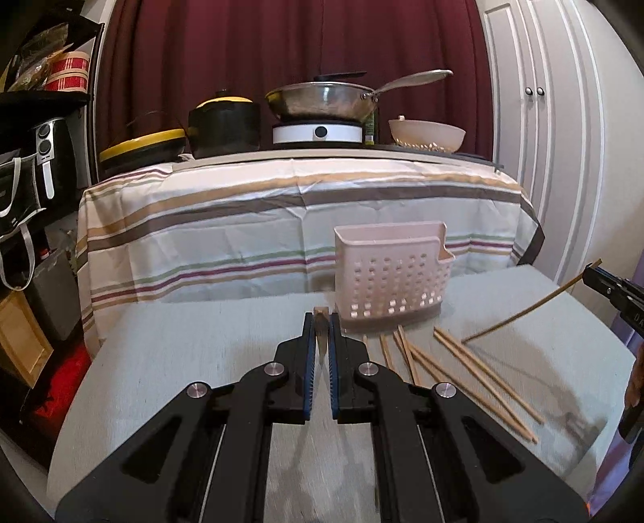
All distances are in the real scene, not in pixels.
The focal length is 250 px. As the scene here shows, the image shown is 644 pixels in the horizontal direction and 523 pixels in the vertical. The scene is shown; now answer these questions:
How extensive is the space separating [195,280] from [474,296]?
60.0 cm

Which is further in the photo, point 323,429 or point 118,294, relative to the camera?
point 118,294

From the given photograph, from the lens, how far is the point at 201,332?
347mm

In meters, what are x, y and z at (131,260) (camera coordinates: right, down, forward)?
(-0.466, 0.001, 0.473)

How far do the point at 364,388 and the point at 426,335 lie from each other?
31.2cm

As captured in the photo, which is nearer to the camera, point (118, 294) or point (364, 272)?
point (364, 272)

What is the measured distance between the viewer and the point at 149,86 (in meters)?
0.64

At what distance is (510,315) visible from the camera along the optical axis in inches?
14.00

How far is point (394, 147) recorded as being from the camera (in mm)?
561

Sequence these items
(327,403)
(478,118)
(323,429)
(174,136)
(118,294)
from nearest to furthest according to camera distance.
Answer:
(323,429), (327,403), (118,294), (174,136), (478,118)

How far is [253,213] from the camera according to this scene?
1.562ft

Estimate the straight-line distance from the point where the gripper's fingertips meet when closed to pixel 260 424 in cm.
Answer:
7.8

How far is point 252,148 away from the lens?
62.8 cm

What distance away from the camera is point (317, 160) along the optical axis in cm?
50.7

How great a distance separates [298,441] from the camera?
0.668 feet

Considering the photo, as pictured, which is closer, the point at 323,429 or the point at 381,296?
the point at 323,429

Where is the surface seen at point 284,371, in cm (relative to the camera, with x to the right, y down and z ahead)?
(-1.3, 3.8, 7.7)

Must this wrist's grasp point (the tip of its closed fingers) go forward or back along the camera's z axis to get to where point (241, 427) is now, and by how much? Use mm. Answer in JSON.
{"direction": "back", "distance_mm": 78}

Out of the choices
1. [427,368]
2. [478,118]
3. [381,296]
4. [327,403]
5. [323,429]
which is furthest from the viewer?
[478,118]

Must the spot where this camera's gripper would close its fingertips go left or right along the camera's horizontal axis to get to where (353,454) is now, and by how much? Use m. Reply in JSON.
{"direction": "right", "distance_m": 0.031}

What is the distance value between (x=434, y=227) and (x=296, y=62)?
899 millimetres

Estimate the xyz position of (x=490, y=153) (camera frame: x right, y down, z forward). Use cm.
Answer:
(75.7, -48.6, 85.7)

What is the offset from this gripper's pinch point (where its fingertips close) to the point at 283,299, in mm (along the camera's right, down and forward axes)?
(-69, 34, 299)

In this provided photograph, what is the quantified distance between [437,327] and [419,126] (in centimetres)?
48.8

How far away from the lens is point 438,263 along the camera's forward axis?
13.17 inches

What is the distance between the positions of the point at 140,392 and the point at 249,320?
0.687ft

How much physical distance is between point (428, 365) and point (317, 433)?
164 millimetres
